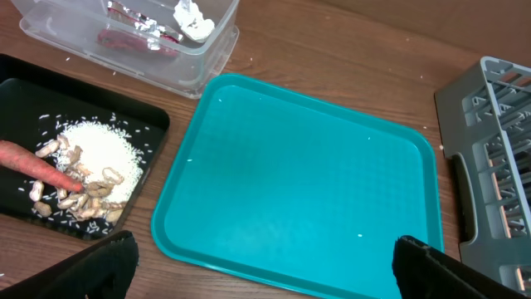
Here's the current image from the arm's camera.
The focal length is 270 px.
How much do the fingers need to go left or right to get in line with the carrot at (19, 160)?
Answer: left by 29.4 cm
how much do we translate the arm in the plane at right angles to the fingers to target the red-silver wrapper
Answer: left by 20.9 cm and up by 4.6 cm
How much more forward travel do the fingers need to be level with the carrot?
Answer: 20.9 cm
